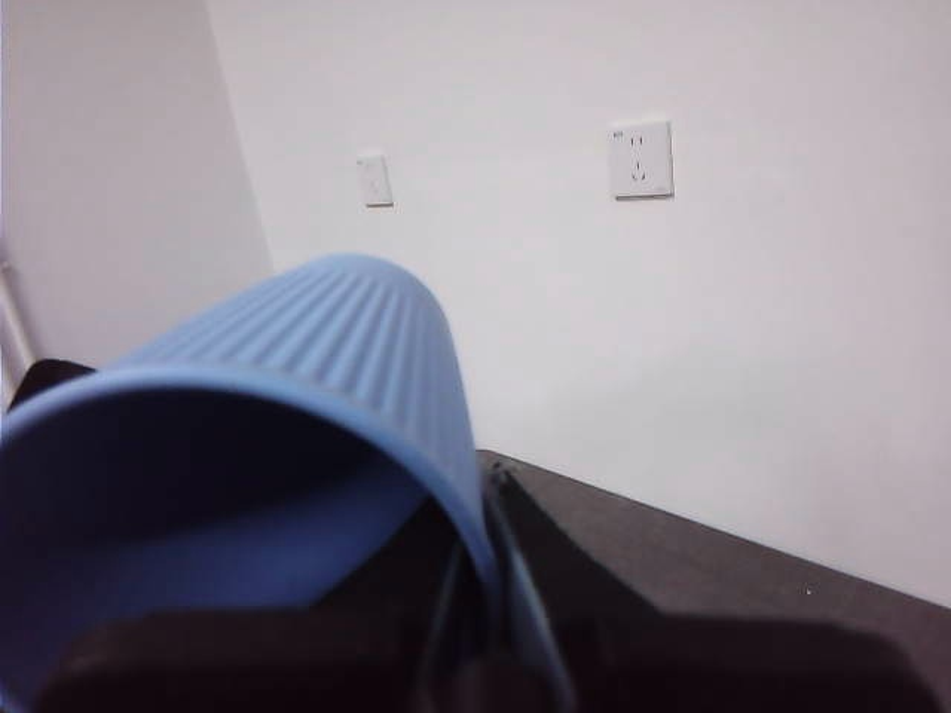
### Raising the minimum range of a depth filter until one of the wall socket at pixel (639,147) or the blue ribbed cup at pixel (229,468) is dropped, which goes first?
A. the blue ribbed cup
B. the wall socket
A

### Would the wall socket at pixel (639,147) need a longer hook than the blue ribbed cup at pixel (229,468) to pull it in to the camera?
A. yes
B. no
A

### After mirroring the image left-to-right, would the wall socket at pixel (639,147) sit to the left or right of the blue ribbed cup at pixel (229,468)?
A. left
B. right
A

### If the wall socket at pixel (639,147) were knocked directly away from the blue ribbed cup at pixel (229,468), would it slide toward the left or right edge of the picture?
A. right
B. left
A

